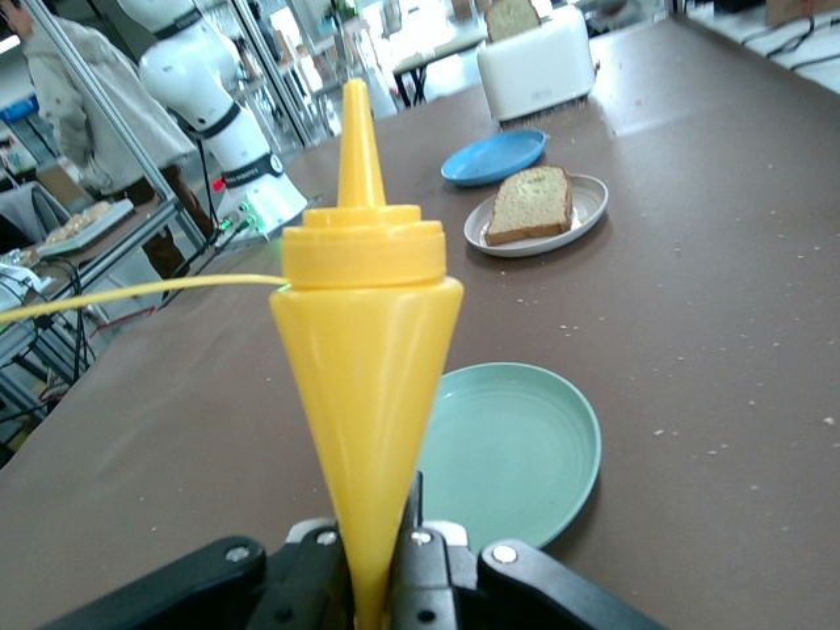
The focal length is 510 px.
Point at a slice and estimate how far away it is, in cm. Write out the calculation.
Position in the image: (532, 206)
Edge pixels: (493, 210), (572, 196)
Apparent size = sqrt((572 - 493)^2 + (210 - 196)^2) = 80 px
Physical size: about 10.9 cm
Depth = focal length * physical size / apparent size = 510 * 10.9 / 80 = 69.5 cm
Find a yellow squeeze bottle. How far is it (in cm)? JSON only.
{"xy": [365, 315], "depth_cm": 9.8}
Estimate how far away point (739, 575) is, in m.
0.29
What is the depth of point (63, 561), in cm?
51.1
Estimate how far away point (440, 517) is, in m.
0.39
